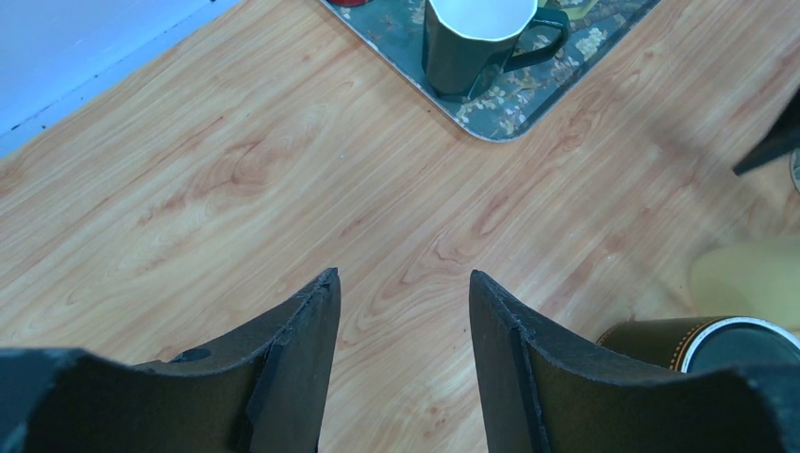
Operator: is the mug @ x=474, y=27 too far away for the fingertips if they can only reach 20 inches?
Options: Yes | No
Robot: No
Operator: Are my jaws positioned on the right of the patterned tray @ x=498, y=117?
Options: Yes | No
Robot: No
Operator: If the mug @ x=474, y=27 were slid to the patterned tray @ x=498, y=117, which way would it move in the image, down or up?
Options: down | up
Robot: down
